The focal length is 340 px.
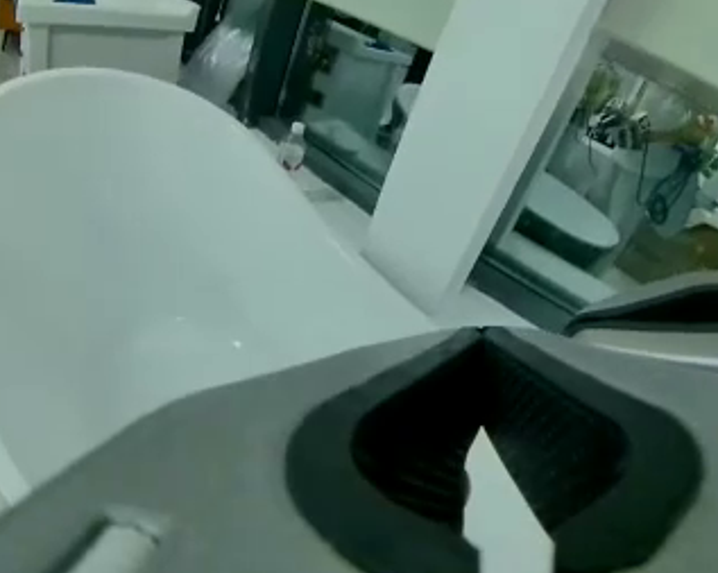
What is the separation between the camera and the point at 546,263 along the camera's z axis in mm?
964

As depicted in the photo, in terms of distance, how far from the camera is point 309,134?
4.109 feet

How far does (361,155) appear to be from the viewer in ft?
3.981

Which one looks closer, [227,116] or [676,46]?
[676,46]

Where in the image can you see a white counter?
[103,16]

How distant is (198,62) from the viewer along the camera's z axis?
52.85 inches

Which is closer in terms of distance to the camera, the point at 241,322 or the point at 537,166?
the point at 537,166

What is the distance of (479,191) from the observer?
21.15 inches

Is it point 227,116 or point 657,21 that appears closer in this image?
point 657,21

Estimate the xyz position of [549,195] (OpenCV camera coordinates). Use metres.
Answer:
(0.579, -0.259, 0.920)

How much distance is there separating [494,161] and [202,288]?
32.32 inches

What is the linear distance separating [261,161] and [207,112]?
8.31 inches

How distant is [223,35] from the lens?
1.264 meters

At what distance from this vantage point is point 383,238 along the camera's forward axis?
722mm

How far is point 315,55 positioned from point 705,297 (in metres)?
1.454

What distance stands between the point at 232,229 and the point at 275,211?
0.148 m

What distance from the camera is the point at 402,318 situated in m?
0.667

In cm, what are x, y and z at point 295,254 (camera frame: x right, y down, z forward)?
(-14.1, -6.7, 80.0)
